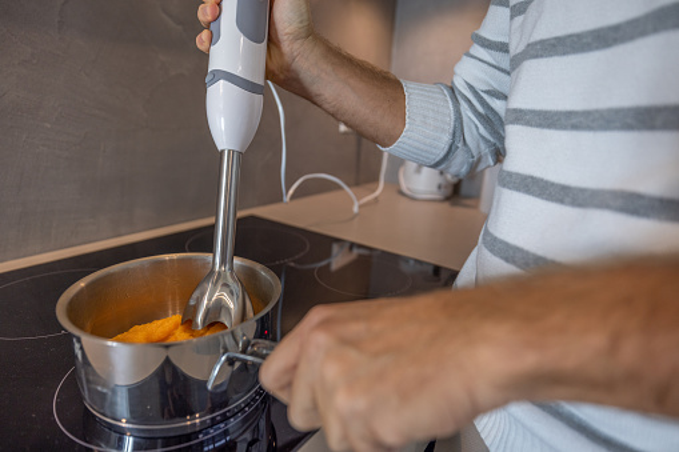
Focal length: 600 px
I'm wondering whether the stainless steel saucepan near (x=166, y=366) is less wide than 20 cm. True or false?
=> true
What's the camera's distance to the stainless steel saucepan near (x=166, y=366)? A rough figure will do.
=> 43 cm
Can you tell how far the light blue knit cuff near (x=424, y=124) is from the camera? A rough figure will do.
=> 68 cm
